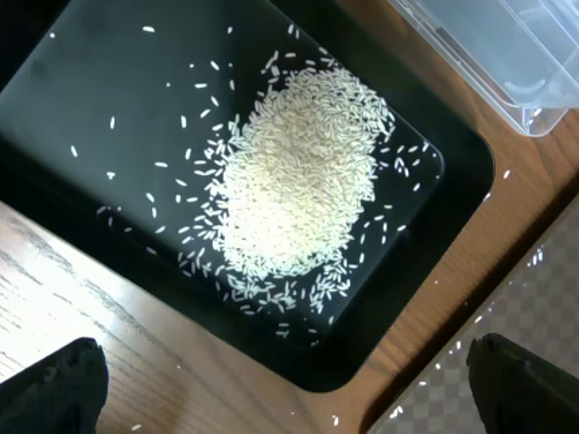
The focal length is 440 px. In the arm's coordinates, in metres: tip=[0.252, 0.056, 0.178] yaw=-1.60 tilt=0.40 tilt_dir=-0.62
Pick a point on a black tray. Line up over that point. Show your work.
Black tray: at (58, 66)
Where the gripper would land: (215, 222)
Error right in the image: about -0.087 m
Error up in the image: about 0.092 m
Image right, in the arm's axes = (cos(yaw), sin(yaw)) = (cos(-1.60), sin(-1.60)) = (-0.029, -1.000)
Image up, in the arm's axes = (-sin(yaw), cos(yaw)) = (1.000, -0.029)
Move = error right * image right + error up * image up = -0.087 * (-0.029, -1.000) + 0.092 * (1.000, -0.029) = (0.095, 0.084) m
Goal = tip + move = (0.252, 0.056) + (0.095, 0.084) = (0.347, 0.140) m
Length of the move = sqrt(0.095^2 + 0.084^2) = 0.127 m
Lined up already (within 0.02 m)? 0.127 >= 0.02, so no
